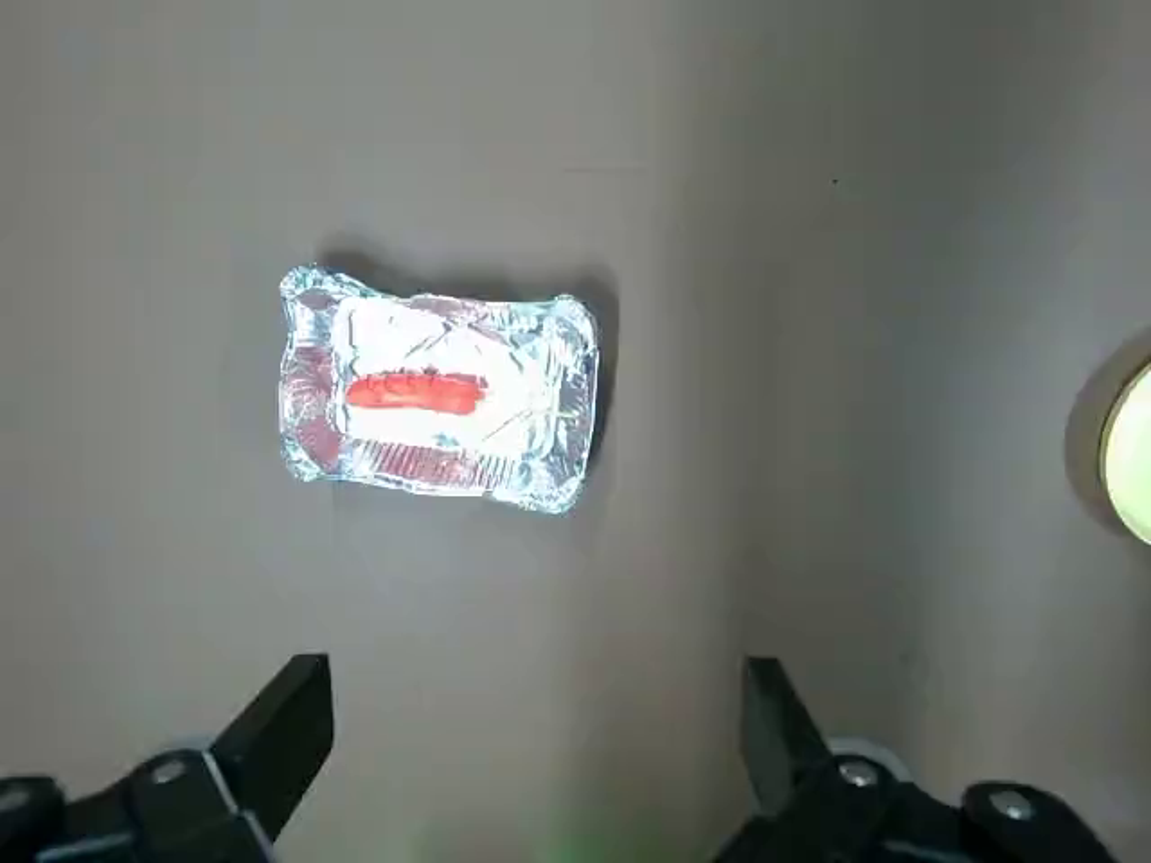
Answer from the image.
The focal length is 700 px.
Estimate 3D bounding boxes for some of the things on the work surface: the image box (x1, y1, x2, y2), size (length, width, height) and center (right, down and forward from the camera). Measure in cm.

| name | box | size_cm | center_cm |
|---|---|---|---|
| silver foil tray | [279, 266, 599, 514] | [22.2, 15.0, 4.5] | [-9.8, -3.2, 51.4] |

